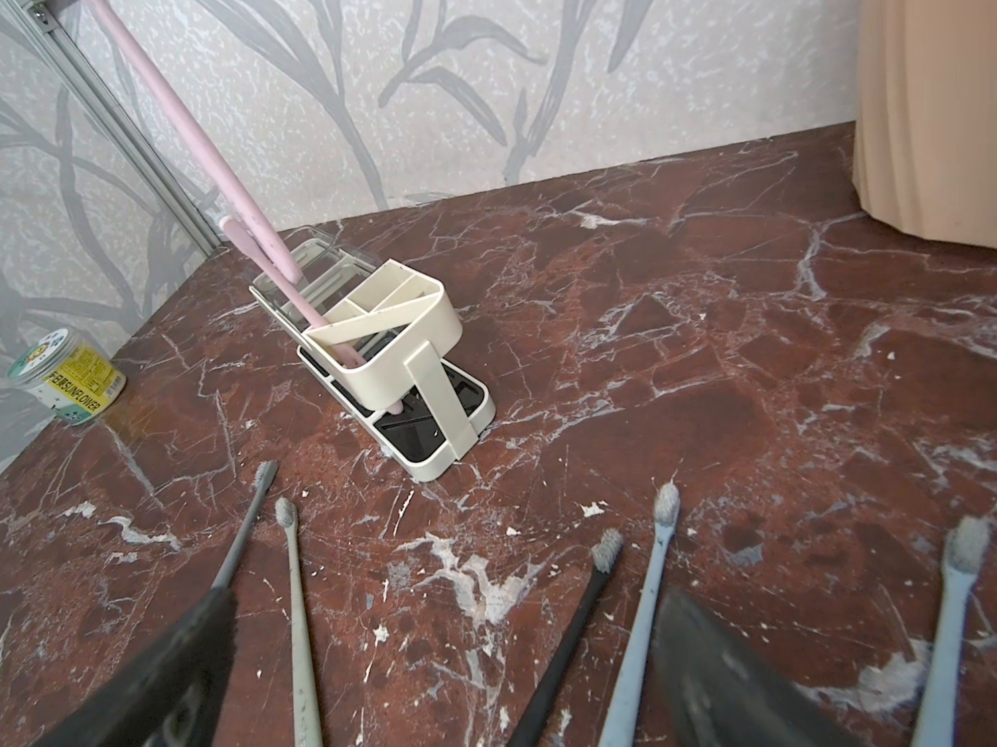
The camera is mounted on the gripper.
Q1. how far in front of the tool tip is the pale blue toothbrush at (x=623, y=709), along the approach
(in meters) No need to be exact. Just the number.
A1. 0.05

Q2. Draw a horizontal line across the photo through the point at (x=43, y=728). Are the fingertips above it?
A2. Yes

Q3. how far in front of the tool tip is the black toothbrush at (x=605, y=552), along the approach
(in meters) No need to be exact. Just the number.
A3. 0.10

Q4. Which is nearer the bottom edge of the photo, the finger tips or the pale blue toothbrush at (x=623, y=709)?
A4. The pale blue toothbrush at (x=623, y=709)

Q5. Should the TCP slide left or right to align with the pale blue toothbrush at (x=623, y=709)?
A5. right

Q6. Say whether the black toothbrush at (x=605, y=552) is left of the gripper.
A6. No

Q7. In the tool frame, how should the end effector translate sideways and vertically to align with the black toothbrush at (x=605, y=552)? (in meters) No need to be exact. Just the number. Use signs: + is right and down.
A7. (0.08, 0.10)

